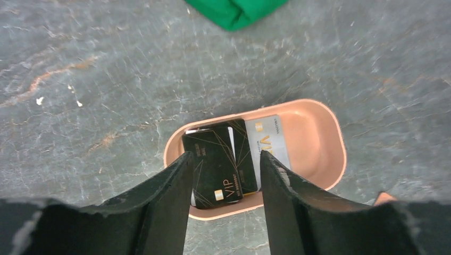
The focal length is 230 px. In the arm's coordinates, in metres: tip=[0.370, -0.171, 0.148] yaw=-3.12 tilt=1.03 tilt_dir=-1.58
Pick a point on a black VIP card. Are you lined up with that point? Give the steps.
Black VIP card: at (216, 185)
Spot straight below the gripper: (221, 159)
Error right in the picture ≈ -0.006 m
Error up in the picture ≈ -0.029 m
Picture right, in the arm's axes = (cos(yaw), sin(yaw)) = (cos(-3.12), sin(-3.12)) = (-1.000, -0.022)
Picture up, in the arm's axes = (-sin(yaw), cos(yaw)) = (0.022, -1.000)
Move = error right · picture right + error up · picture up = -0.006 · (-1.000, -0.022) + (-0.029) · (0.022, -1.000) = (0.005, 0.029) m
Goal = tip + move = (0.370, -0.171) + (0.005, 0.029) = (0.375, -0.142) m
Length of the move = √(0.005² + 0.029²) = 0.029 m
Lined up (within 0.02 m)? 0.029 ≥ 0.02, so no
